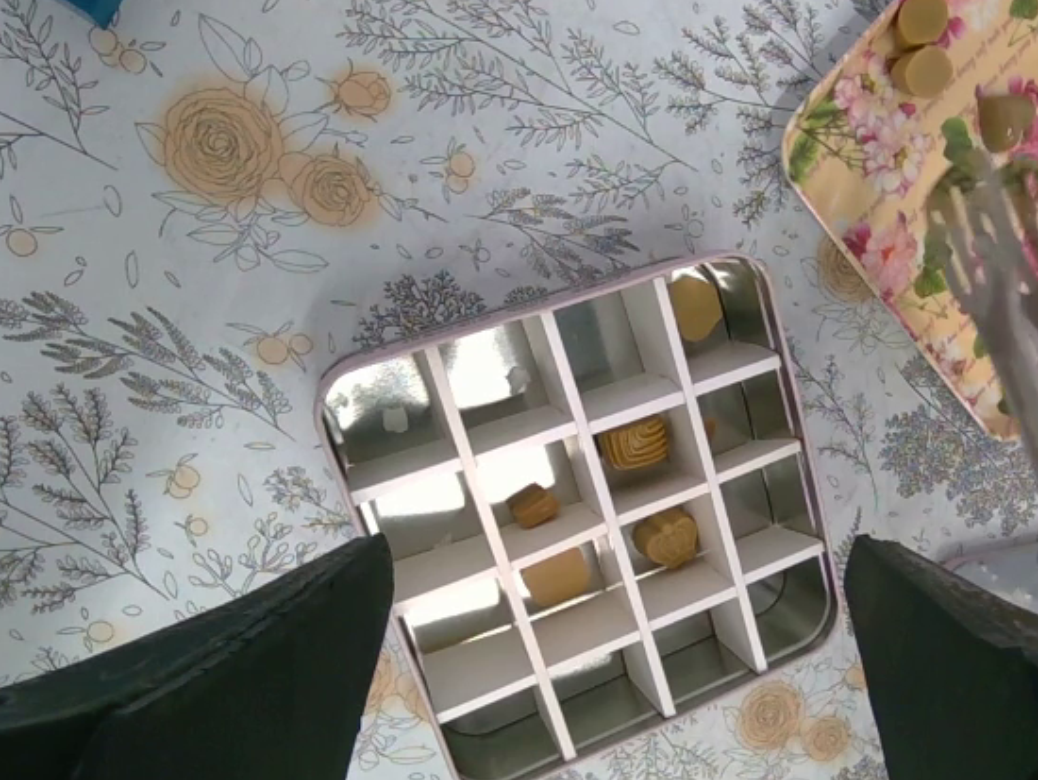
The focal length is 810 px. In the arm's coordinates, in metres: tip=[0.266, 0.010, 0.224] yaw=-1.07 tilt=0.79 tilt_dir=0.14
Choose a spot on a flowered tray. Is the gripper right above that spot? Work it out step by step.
Flowered tray: pixel (876, 144)
Spot straight below the gripper: (476, 443)
Offset right in the picture ~ 0.200 m
Offset up in the picture ~ 0.131 m
Picture right, in the arm's axes = (cos(yaw), sin(yaw)) = (cos(-1.07), sin(-1.07)) = (0.480, -0.877)
Picture up, in the arm's axes = (-sin(yaw), cos(yaw)) = (0.877, 0.480)
Move = offset right * picture right + offset up * picture up = 0.200 * (0.480, -0.877) + 0.131 * (0.877, 0.480) = (0.211, -0.113) m
Target = tip + move = (0.266, 0.010) + (0.211, -0.113) = (0.477, -0.103) m
Length of the move = sqrt(0.211**2 + (-0.113)**2) = 0.239 m
Lined up (within 0.02 m)? 0.239 >= 0.02, so no
